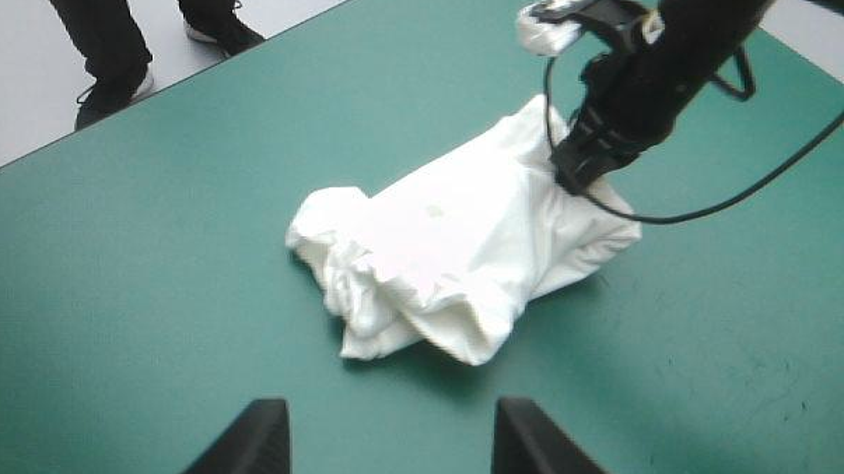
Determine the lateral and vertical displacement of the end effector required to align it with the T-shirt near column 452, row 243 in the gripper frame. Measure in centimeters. right 4.7 cm, down 9.1 cm
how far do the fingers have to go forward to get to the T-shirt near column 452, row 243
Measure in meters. 0.371 m
